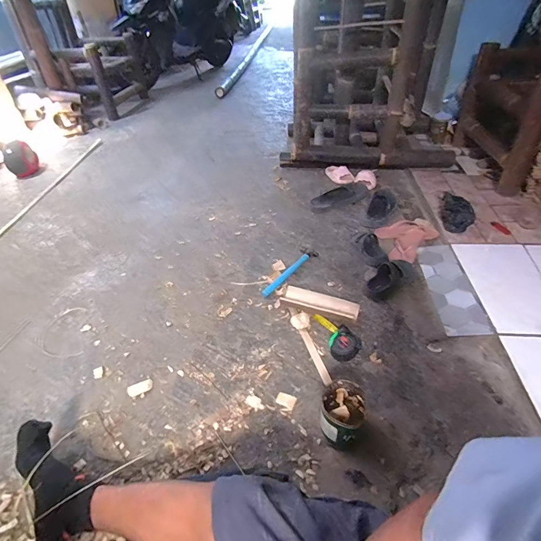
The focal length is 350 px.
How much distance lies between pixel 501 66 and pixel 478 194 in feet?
2.136

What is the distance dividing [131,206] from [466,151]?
5.306 ft

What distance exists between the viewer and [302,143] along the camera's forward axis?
159.2cm

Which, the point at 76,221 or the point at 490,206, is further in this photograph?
the point at 76,221

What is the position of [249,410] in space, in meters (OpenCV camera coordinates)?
(-0.051, 0.341, 0.864)

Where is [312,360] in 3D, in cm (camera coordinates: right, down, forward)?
(11.5, 24.2, 95.2)

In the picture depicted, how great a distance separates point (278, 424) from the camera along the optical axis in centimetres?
84.1

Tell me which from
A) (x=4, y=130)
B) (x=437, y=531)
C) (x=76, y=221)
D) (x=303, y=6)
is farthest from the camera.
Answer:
(x=4, y=130)

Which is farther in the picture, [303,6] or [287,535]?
[303,6]

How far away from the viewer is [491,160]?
151.4cm

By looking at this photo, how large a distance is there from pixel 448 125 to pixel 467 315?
1.200 metres

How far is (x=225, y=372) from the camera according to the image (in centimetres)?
94.4

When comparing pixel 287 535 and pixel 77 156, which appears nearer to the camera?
pixel 287 535

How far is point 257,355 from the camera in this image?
979 millimetres

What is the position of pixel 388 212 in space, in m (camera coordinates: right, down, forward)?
(0.479, -0.235, 1.390)

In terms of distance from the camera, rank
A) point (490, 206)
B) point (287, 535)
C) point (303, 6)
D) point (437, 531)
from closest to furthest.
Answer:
point (437, 531)
point (287, 535)
point (303, 6)
point (490, 206)

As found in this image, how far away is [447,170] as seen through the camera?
1.580 meters

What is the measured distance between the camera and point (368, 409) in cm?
83.2

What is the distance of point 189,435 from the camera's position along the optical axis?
83.1cm

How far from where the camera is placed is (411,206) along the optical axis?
147.7 centimetres

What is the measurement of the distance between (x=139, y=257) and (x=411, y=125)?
1517 millimetres

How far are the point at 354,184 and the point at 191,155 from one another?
3.168 ft

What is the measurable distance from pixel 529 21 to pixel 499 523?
77.04 inches
